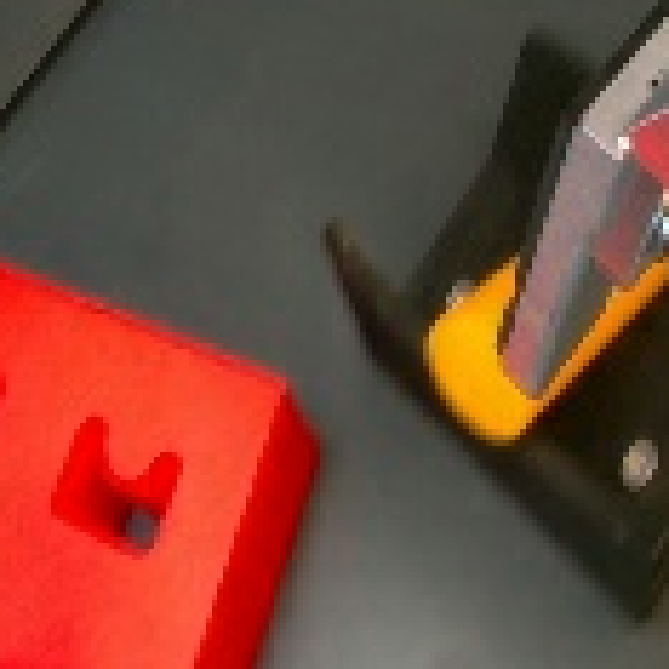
### Camera distance of pixel (608, 483)?
Options: 0.308 m | 0.175 m
0.308 m

### Which one is more distant from the lens: pixel (368, 128) or pixel (345, 288)?
Options: pixel (368, 128) | pixel (345, 288)
pixel (368, 128)

### what depth is pixel (202, 437) at
Options: 0.204 m | 0.300 m | 0.139 m | 0.095 m
0.300 m

### Could you estimate how far pixel (385, 2) is from the camera?
Options: 1.773 m | 3.727 m | 0.401 m | 0.843 m
0.401 m

### nearer the camera? pixel (237, 563) or pixel (620, 517)
Options: pixel (237, 563) | pixel (620, 517)
pixel (620, 517)

